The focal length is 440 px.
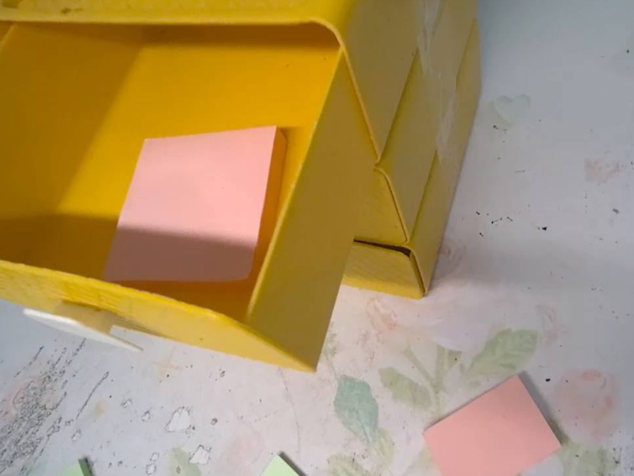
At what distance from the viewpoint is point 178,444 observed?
36.1cm

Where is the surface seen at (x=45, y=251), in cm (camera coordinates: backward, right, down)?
(-27.2, -14.1, 0.9)

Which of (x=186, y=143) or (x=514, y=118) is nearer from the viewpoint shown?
(x=186, y=143)

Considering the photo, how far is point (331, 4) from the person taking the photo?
0.562ft

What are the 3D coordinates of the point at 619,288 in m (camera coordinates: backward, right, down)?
(-0.290, 0.223, 0.033)

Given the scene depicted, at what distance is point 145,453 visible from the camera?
1.205 feet

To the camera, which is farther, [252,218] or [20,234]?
[20,234]

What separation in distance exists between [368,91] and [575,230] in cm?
22.9

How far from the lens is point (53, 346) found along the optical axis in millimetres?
457

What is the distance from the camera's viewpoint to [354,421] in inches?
12.43

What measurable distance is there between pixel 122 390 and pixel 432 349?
0.267 meters

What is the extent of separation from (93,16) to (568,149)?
339 millimetres

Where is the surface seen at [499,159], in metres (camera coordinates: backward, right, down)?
(-0.379, 0.164, -0.065)

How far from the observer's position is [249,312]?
5.39 inches

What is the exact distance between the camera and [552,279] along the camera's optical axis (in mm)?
311

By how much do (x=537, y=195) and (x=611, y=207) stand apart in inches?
2.27

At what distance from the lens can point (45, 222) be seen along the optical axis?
0.276 meters

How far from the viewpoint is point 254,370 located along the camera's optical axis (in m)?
0.367

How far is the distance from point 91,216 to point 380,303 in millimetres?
200

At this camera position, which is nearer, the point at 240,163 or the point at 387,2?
the point at 387,2

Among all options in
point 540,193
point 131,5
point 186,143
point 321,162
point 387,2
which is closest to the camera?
point 321,162

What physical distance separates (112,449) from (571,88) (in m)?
0.491

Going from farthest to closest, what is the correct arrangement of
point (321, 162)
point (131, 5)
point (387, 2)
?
point (131, 5), point (387, 2), point (321, 162)
